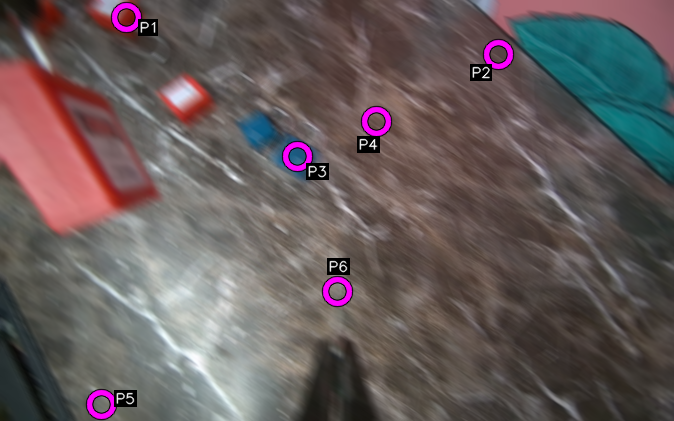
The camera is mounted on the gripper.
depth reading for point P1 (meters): 0.319
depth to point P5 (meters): 0.230
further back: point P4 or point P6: point P4
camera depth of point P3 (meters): 0.287
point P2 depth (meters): 0.366
